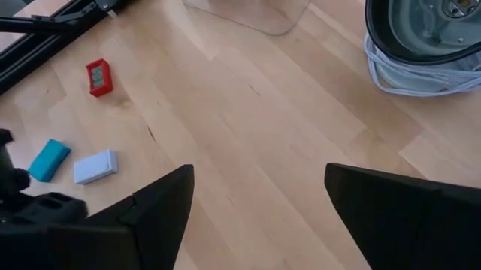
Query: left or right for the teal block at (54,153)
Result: left
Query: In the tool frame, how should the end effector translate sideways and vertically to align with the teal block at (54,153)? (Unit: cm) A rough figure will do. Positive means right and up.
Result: (-31, -11)
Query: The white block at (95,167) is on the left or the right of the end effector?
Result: left
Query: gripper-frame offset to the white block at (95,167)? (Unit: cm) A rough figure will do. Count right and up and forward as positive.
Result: (-23, -12, 22)
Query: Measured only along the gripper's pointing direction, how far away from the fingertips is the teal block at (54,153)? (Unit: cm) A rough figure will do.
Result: 25
